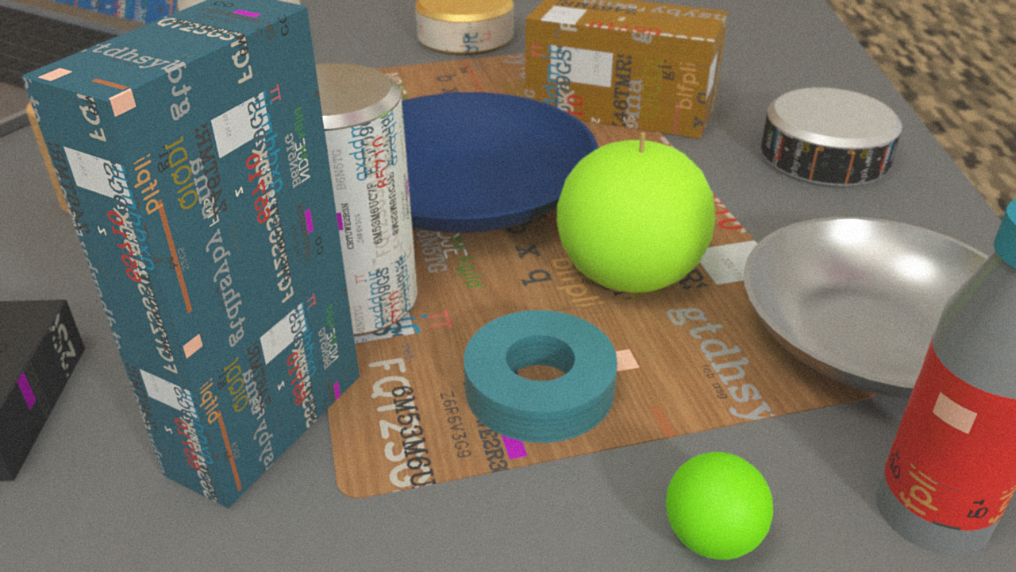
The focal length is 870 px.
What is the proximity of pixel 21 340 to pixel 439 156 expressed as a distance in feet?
0.931

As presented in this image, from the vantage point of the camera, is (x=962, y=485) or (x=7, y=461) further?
(x=7, y=461)

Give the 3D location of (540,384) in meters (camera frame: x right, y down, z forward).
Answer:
(0.014, 0.044, 0.388)

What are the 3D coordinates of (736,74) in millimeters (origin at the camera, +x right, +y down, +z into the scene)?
(187, -172, 712)

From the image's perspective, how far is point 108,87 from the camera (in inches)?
10.07

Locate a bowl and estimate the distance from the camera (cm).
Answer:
(857, 295), 46.4 cm

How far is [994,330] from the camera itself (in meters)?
0.284

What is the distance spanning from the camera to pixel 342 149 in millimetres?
379

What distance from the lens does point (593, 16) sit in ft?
2.011

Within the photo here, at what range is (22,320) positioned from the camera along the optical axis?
0.406 metres

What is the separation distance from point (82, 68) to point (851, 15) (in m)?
3.160

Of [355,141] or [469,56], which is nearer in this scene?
[355,141]

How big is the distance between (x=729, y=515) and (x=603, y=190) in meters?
0.178

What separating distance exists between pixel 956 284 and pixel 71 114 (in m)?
0.413

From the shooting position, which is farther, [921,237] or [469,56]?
[469,56]

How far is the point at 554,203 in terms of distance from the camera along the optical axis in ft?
1.612

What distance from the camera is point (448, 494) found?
1.194ft

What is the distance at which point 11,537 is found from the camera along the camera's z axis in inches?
13.68
